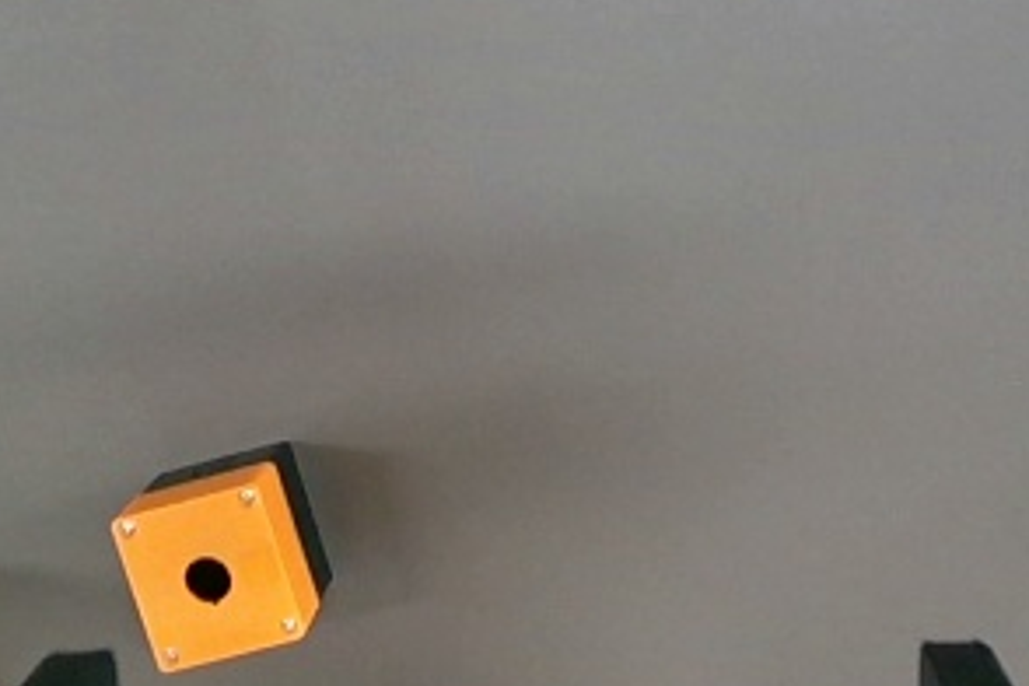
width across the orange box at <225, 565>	8.7 cm
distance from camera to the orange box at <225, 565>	61.9 cm
